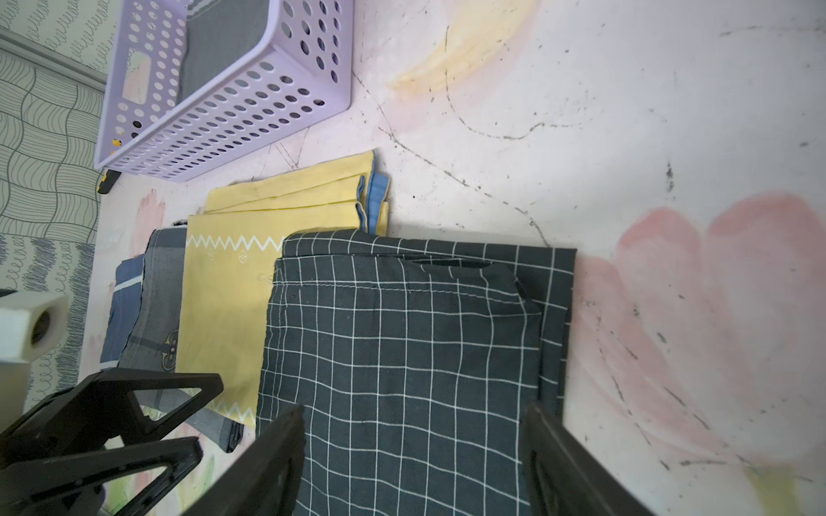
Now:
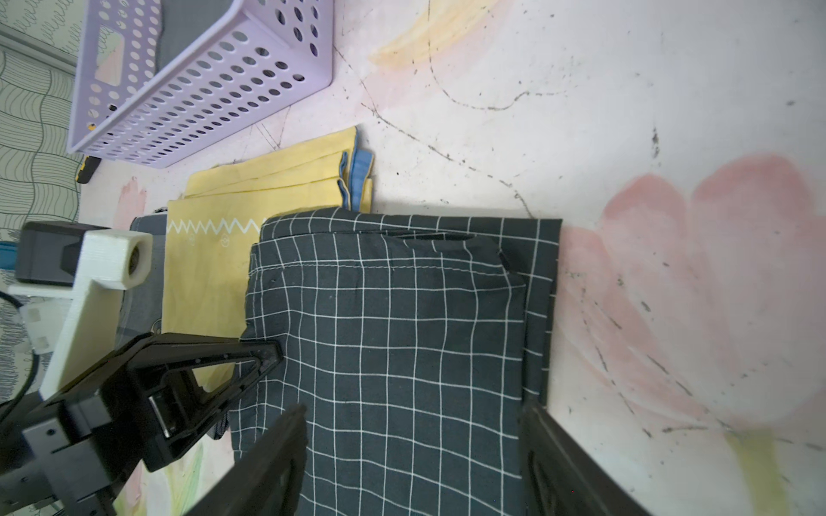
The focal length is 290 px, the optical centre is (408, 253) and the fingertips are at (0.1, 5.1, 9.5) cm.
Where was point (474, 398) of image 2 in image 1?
[489, 423]
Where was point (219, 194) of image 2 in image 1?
[238, 211]
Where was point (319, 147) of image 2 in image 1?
[337, 169]
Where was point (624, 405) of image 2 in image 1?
[641, 436]
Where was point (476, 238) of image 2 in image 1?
[492, 266]
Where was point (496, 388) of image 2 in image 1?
[512, 414]
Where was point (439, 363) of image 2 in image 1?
[455, 386]
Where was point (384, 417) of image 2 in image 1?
[400, 437]
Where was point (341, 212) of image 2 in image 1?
[358, 235]
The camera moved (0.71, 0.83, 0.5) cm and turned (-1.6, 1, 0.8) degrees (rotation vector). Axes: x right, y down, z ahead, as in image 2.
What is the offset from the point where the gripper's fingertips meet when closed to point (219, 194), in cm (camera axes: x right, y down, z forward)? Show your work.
Same point in image 1: (238, 211)
Lens distortion: small
Without the rotation = (238, 211) rotated by (1.6, -1, -0.8) degrees = (230, 205)
Shift in x = 230 − 219 = 11 px
Pixels from centre = 230 − 408 = -178 px
Depth = (focal length × move right − pixels from centre × move ahead) ÷ shift = (290 × 0.71 − (-178) × 0.5) ÷ 11 = (205.9 − (-89)) ÷ 11 = 294.9 ÷ 11 = 26.8 cm
Right of the camera ≈ -17.5 cm
Down from the camera ≈ -5.1 cm
From the fingertips = (right, down, depth) − fingertips = (-17.5, -5.1, 26.8) − (0.1, 5.1, 9.5) = (-17.6, -10.2, 17.3) cm
If I closed now, would that point be between the fingertips? no
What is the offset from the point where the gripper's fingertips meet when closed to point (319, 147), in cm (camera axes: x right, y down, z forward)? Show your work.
Same point in image 1: (337, 169)
Lens distortion: small, but non-square pixels can throw off triangulation
Depth ≈ 22.8 cm
Right of the camera ≈ -7.0 cm
Down from the camera ≈ -7.7 cm
From the fingertips = (right, down, depth) − fingertips = (-7.0, -7.7, 22.8) − (0.1, 5.1, 9.5) = (-7.1, -12.8, 13.3) cm
If I closed now, would that point be between the fingertips? no
